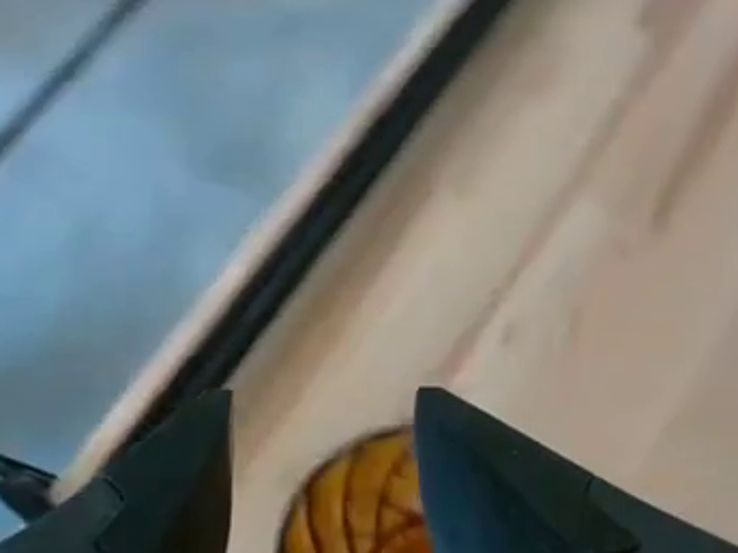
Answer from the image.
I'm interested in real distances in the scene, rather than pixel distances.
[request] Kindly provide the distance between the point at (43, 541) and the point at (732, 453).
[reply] Roughly 0.324 meters.
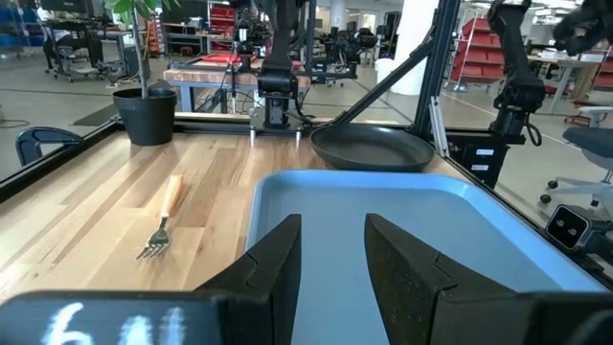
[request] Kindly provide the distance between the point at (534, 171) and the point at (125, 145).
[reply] Roughly 3.265 meters.
